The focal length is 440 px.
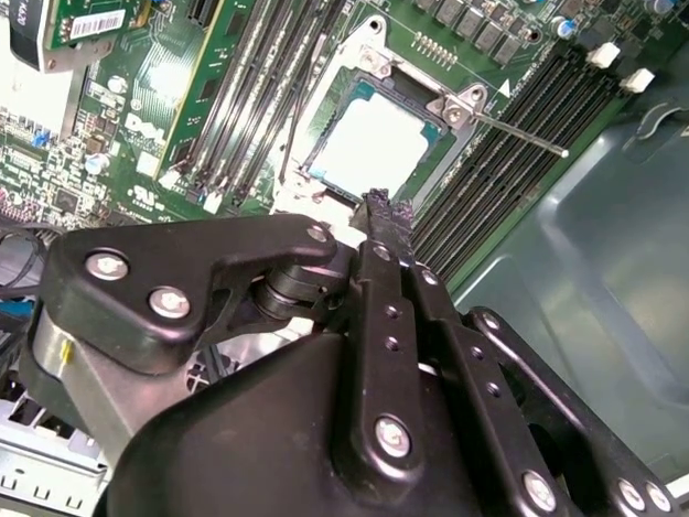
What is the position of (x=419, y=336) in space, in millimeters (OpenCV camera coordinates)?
(19, 19, 109)

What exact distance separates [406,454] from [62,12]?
6.07 inches

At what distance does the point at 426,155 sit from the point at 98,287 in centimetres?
17.8

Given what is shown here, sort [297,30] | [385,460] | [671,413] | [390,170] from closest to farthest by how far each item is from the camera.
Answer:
1. [385,460]
2. [671,413]
3. [297,30]
4. [390,170]

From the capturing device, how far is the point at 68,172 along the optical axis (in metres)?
0.233

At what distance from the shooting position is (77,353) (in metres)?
0.069

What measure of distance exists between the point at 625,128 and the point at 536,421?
0.166 meters

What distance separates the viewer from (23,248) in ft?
0.849

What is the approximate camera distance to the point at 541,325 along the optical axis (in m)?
0.193

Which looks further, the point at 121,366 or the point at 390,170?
the point at 390,170

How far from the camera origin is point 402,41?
0.191 m

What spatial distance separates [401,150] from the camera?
211 millimetres

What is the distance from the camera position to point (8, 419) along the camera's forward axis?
0.233 metres

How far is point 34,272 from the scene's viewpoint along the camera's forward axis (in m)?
0.263

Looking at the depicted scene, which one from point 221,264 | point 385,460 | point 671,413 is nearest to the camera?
point 385,460

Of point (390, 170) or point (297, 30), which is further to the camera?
point (390, 170)

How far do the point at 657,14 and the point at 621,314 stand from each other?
0.129 metres

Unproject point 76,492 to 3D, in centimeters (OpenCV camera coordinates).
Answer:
(-15.9, 13.9, 25.8)

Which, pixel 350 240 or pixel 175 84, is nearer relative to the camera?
pixel 350 240

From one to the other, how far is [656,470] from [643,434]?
0.034 feet

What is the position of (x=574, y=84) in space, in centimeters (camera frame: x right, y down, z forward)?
(10.4, -7.9, 19.6)

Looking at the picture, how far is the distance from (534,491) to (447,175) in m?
0.179

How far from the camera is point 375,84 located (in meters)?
0.198
